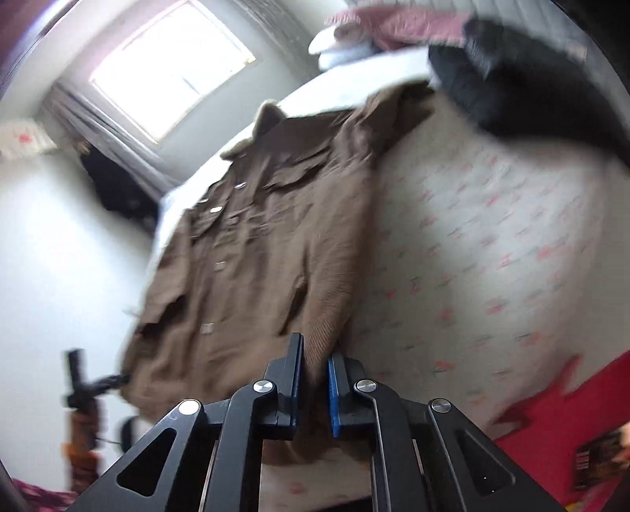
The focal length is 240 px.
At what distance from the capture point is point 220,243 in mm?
438

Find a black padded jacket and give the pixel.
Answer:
[512,86]

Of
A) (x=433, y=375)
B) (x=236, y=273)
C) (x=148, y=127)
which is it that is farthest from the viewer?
(x=148, y=127)

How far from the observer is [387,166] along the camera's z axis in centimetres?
33.6

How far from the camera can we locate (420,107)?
0.373 meters

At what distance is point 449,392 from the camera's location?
0.158m

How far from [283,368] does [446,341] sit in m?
0.156

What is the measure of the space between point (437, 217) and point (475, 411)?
0.678ft

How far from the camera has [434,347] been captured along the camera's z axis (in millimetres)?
187

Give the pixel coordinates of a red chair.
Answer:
(551, 433)

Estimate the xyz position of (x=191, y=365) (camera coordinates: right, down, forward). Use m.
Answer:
(-0.174, 0.125, 0.286)

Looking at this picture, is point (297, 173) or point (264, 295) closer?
point (264, 295)

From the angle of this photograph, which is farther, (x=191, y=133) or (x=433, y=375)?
(x=191, y=133)

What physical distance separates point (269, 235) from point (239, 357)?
194 mm

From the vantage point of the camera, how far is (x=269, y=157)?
0.519 meters

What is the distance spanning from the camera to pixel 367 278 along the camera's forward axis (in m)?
0.265

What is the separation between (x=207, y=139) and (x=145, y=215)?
38.17 inches

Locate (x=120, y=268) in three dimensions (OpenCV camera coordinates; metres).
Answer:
(-1.631, -0.052, 1.526)

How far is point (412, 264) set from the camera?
0.243 meters
